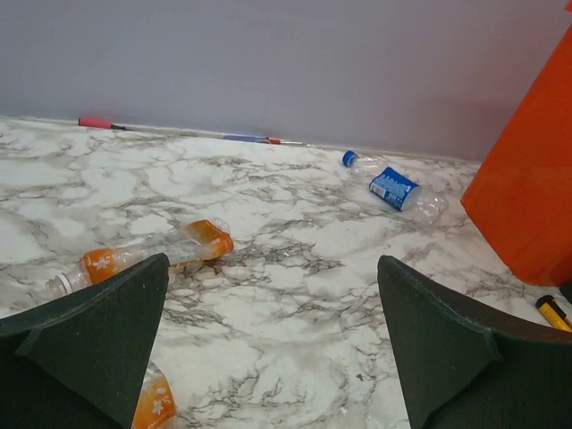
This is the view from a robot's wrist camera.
Left/right direction to push the blue label seen at (x=391, y=187) to the orange bin seen at (x=517, y=200): right.
direction to move the orange bin seen at (x=517, y=200) to reach the bottle seen at (x=424, y=206), left or right: left
